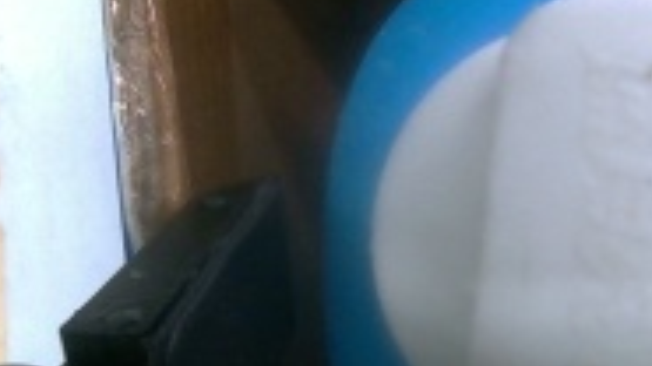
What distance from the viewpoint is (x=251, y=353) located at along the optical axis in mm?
84

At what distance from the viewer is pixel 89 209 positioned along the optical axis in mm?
276

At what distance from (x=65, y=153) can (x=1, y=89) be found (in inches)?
1.27

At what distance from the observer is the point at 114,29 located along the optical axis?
0.09 meters

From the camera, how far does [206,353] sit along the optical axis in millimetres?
72

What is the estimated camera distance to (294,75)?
146mm

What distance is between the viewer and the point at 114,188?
274 mm

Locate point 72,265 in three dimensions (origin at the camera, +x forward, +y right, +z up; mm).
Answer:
(277, -83, -28)

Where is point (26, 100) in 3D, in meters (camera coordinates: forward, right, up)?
(0.284, -0.100, 0.028)

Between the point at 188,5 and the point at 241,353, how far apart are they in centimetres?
4.8

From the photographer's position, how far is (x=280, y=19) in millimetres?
141

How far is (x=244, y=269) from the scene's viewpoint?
82 mm

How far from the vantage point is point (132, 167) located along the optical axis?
3.31 inches

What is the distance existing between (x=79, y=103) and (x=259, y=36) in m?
0.17

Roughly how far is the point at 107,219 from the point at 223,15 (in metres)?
0.17

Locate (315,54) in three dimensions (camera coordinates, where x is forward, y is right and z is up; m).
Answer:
(0.161, -0.001, 0.027)
